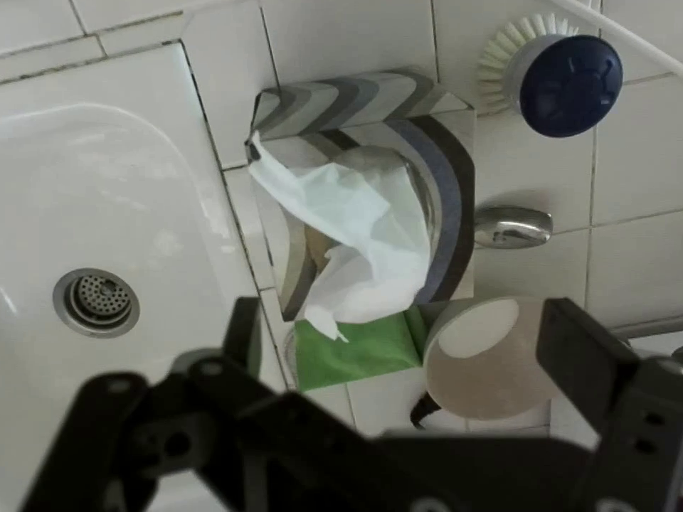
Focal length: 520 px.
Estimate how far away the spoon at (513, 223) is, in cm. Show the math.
Physical span ≈ 3.4 cm
Edge pixels: (513, 205), (513, 249)
Span in pixels = 249 - 205 = 44 px
Depth = focal length * physical span / span in pixels = 520 * 3.4 / 44 = 40.2 cm
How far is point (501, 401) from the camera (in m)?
0.448
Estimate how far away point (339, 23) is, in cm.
35.0
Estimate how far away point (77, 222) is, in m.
0.623
